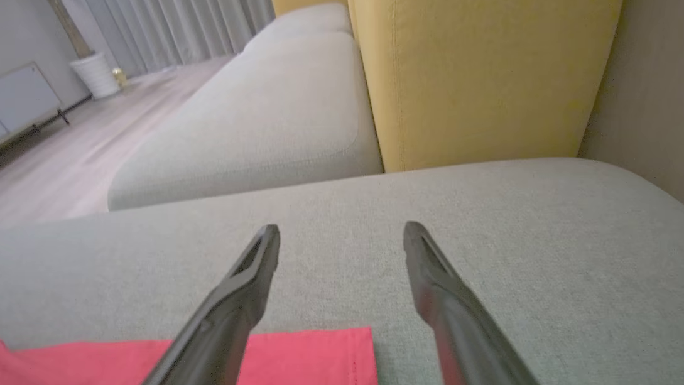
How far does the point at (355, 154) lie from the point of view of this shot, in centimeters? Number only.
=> 57.4
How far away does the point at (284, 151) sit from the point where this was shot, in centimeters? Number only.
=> 57.1
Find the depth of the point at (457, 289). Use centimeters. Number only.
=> 7.8
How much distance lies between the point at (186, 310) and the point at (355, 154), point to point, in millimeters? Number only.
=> 391
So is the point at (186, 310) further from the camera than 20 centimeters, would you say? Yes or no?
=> Yes
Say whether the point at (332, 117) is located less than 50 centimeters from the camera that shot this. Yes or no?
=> No
